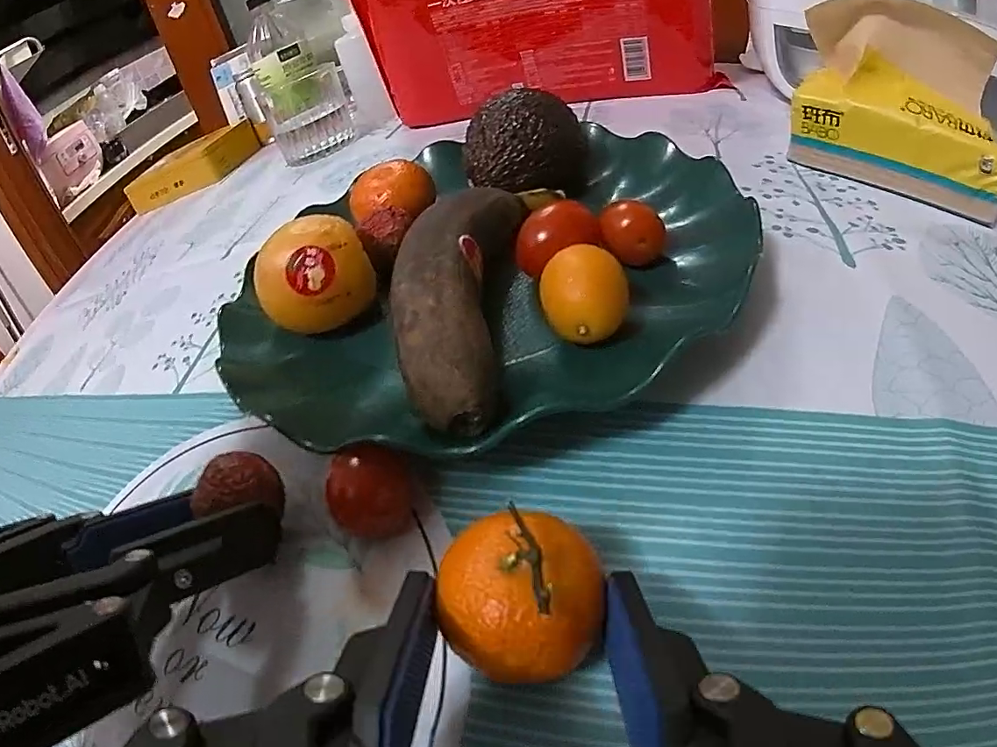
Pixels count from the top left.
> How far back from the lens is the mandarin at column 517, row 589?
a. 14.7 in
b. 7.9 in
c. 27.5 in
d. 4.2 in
d. 4.2 in
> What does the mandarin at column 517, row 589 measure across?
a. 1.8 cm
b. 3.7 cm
b. 3.7 cm
